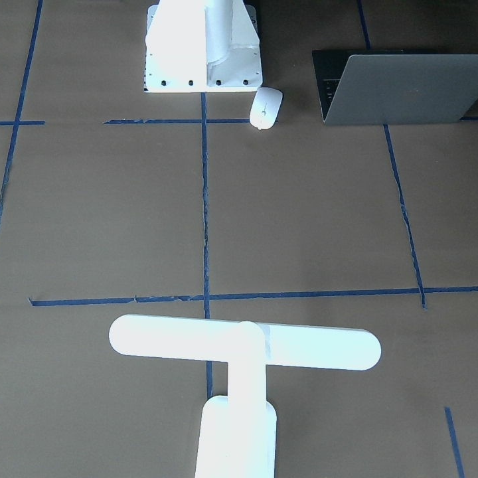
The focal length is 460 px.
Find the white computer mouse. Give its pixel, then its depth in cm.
(265, 105), 99.2 cm
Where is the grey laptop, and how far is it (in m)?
(360, 86), 0.877 m
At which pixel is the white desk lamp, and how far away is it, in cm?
(238, 431), 42.3 cm
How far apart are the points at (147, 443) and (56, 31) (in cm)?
93.2
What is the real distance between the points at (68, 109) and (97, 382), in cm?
58.8
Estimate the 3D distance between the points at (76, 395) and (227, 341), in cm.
41.5
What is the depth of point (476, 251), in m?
0.895
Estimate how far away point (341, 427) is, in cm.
75.4
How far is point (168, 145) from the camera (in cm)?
96.7
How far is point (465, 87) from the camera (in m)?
0.898
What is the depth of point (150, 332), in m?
0.465
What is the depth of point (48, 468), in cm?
71.3
